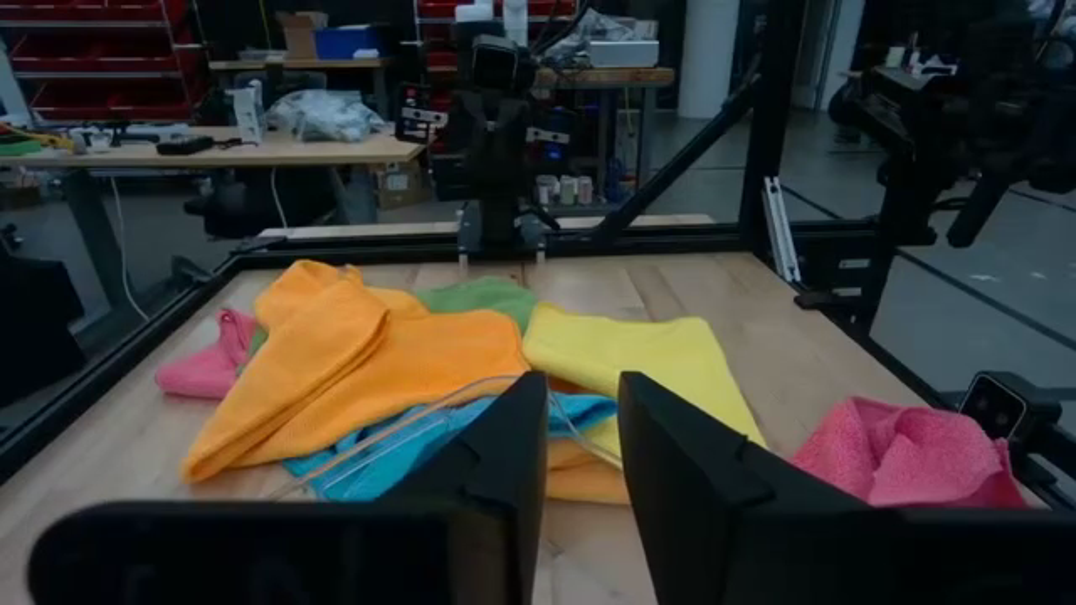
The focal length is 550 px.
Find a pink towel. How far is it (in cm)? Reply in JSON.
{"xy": [905, 456], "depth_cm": 35.5}
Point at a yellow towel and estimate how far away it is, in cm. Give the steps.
Location: (636, 343)
Edges: (532, 318), (736, 383)
Apparent span = sqrt((736 - 532)^2 + (383 - 318)^2) = 214 px
Physical span: about 20.1 cm
Distance from the camera = focal length * physical span / apparent span = 550 * 20.1 / 214 = 51.7 cm
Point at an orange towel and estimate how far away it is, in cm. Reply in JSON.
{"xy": [363, 358], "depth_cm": 46.0}
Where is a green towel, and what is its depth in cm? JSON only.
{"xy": [491, 293], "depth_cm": 63.8}
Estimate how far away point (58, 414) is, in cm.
43.3
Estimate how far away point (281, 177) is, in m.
2.255
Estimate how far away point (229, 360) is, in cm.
51.4
